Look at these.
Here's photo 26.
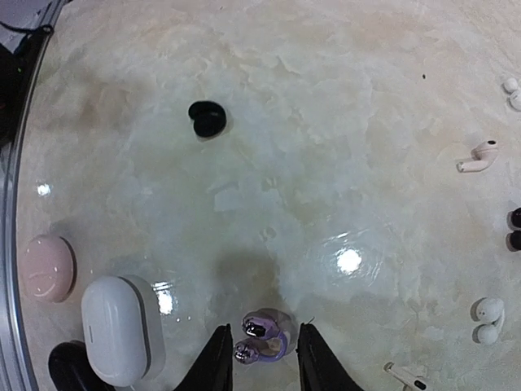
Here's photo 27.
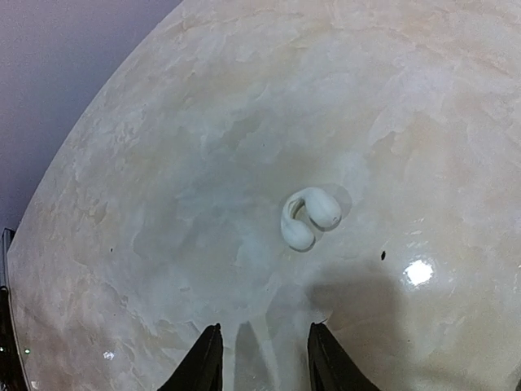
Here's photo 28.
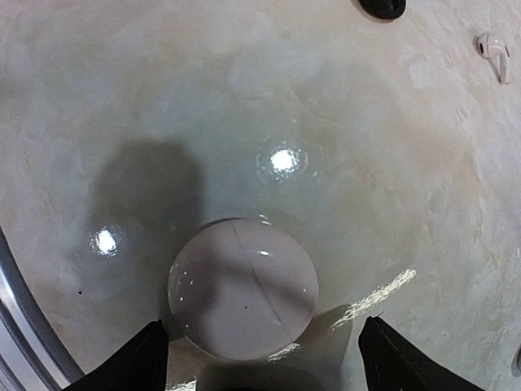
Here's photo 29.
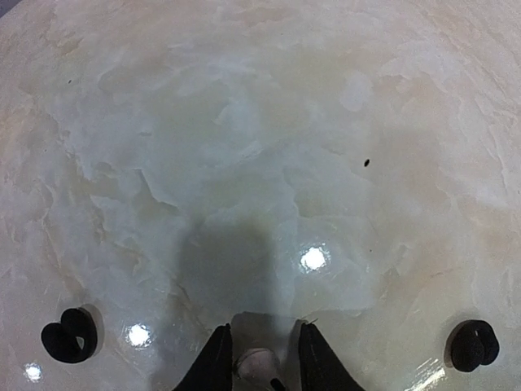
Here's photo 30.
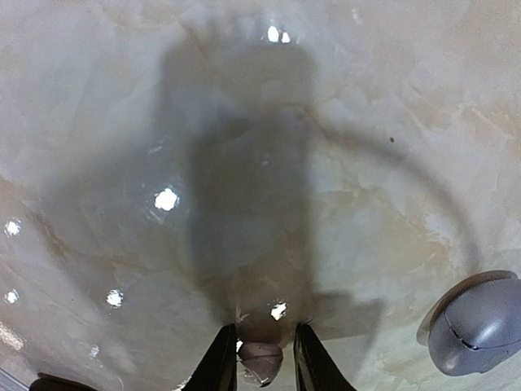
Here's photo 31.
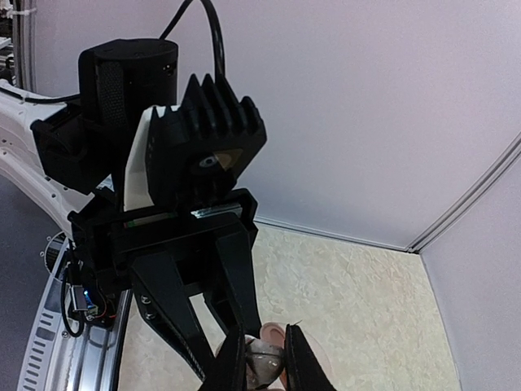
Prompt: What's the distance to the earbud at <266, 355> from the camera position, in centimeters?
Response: That's 8.3 cm.

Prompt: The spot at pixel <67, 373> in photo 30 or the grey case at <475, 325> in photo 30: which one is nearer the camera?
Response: It looks like the grey case at <475, 325> in photo 30 is nearer.

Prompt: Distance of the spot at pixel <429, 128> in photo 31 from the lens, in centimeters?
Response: It's 46.0 cm away.

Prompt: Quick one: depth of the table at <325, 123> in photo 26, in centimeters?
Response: Maybe 16.4 cm.

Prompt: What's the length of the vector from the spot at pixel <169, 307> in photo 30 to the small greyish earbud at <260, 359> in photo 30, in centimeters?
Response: Just about 3.6 cm.

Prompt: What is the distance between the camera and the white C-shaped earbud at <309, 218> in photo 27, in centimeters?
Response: Maybe 12.4 cm.

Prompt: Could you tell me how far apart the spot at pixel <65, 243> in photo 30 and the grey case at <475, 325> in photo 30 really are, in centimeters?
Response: I get 15.0 cm.

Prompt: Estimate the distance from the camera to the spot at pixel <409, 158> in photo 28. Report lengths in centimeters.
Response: Roughly 10.7 cm.

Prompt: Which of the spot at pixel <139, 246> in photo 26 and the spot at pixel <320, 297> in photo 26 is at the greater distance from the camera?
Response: The spot at pixel <139, 246> in photo 26 is farther.

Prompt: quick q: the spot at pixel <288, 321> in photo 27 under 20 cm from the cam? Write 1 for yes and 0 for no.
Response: 1

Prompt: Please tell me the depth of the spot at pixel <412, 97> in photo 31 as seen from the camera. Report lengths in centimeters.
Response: 41.6 cm from the camera.

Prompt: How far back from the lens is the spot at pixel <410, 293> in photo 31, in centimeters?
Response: Depth: 58.0 cm.

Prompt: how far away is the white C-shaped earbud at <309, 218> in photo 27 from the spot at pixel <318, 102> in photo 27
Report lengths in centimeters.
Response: I get 6.4 cm.

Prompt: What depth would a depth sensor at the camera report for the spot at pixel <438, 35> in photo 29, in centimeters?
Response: 13.4 cm or so.

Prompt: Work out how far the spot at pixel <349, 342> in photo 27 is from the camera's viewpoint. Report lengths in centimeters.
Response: 9.8 cm from the camera.

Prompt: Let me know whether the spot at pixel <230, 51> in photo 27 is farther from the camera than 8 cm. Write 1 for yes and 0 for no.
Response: 1

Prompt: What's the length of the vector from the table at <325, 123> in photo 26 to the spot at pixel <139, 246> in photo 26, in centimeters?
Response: Straight line: 13.8 cm.

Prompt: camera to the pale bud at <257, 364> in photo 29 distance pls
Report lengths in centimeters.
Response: Maybe 8.7 cm.

